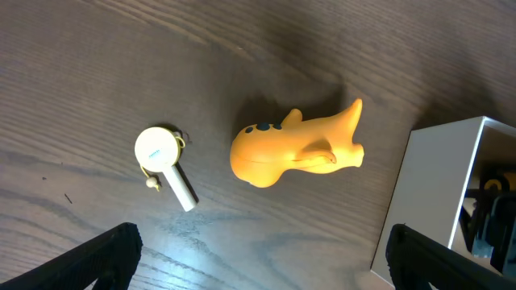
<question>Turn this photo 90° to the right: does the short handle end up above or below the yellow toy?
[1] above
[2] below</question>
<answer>[1] above</answer>
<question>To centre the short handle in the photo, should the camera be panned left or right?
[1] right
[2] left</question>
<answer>[2] left</answer>
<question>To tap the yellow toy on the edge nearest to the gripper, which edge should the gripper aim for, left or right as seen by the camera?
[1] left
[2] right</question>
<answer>[1] left</answer>
